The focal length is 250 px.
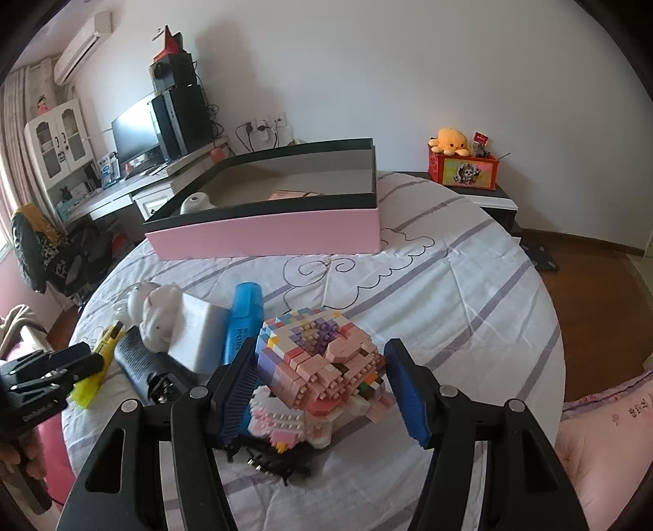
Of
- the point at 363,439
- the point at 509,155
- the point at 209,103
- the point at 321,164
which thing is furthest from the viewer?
the point at 209,103

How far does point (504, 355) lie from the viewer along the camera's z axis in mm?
125

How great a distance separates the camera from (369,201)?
195mm

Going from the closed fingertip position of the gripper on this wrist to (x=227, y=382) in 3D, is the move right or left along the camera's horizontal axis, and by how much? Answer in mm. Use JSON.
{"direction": "left", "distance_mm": 33}

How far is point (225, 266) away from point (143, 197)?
1.062 m

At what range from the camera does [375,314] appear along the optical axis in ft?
0.562

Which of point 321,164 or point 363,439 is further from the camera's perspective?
point 321,164

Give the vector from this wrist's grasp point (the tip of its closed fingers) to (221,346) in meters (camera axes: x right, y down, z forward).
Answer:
(-0.067, 0.007, 0.024)

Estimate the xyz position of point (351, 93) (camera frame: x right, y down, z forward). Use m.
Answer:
(0.143, -0.893, 0.959)

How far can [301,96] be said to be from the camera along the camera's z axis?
1.004 metres

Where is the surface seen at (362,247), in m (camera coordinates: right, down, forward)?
(0.037, -0.029, 0.223)

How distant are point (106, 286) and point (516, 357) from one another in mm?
458

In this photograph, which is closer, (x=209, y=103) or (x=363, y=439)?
(x=363, y=439)

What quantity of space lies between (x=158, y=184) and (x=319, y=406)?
3.825ft

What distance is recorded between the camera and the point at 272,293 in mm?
206

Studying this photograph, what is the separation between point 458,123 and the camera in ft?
3.070

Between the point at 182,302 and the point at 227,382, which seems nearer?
the point at 227,382

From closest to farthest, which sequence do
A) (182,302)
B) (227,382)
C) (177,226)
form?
(227,382) < (182,302) < (177,226)

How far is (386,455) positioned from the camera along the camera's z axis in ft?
0.331

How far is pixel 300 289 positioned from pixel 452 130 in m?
1.108

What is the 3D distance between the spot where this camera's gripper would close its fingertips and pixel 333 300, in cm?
6.3

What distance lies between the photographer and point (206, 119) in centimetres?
104.8

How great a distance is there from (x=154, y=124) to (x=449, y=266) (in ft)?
4.448

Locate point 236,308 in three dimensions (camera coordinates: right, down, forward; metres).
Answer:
(-0.055, 0.019, 0.157)

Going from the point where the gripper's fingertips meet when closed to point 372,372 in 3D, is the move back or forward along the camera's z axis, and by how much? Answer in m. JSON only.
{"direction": "back", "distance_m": 0.033}

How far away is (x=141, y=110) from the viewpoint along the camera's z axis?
3.099ft

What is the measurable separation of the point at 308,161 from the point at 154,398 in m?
0.395
